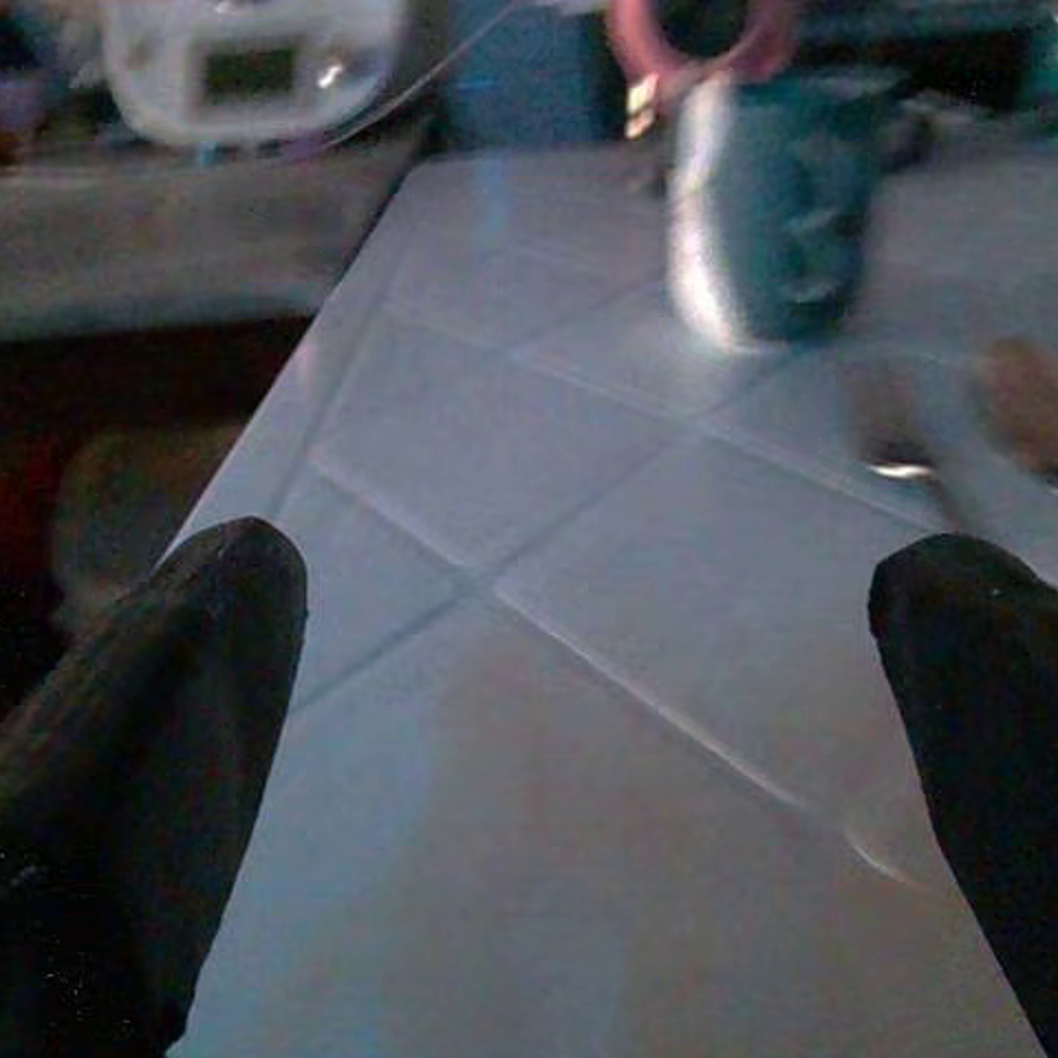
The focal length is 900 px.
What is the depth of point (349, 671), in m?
0.210
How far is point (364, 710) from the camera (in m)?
0.198
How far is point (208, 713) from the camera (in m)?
0.074
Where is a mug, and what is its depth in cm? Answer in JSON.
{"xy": [774, 177], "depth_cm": 31.4}
